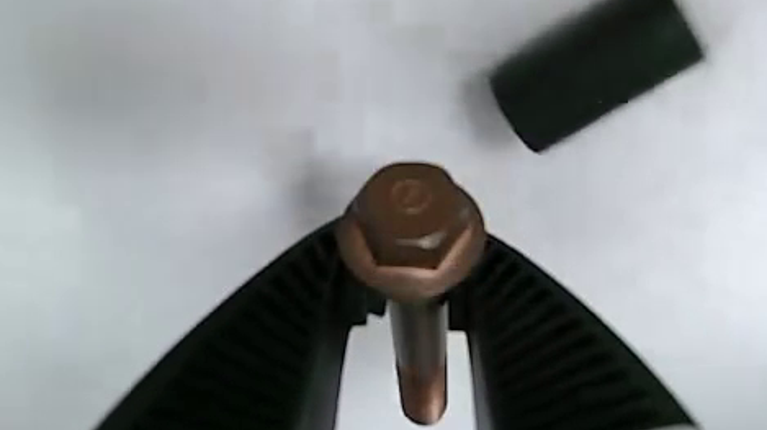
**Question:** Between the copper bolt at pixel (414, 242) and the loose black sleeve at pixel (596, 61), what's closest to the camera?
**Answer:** The copper bolt

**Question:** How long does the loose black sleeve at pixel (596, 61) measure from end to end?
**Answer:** About 35 millimeters

